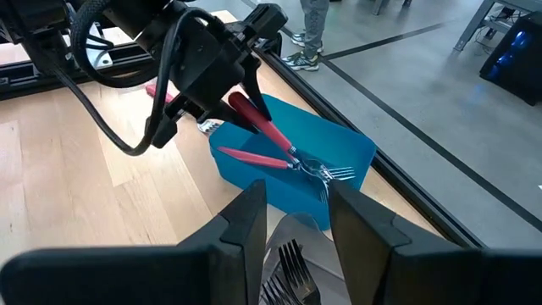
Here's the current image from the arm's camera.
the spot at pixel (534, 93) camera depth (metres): 2.1
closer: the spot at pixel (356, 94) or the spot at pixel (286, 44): spot at pixel (356, 94)
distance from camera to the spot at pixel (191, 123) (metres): 0.4
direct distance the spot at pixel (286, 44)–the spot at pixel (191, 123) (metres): 2.2
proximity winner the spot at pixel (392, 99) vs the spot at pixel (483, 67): spot at pixel (392, 99)
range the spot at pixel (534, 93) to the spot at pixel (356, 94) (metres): 1.4
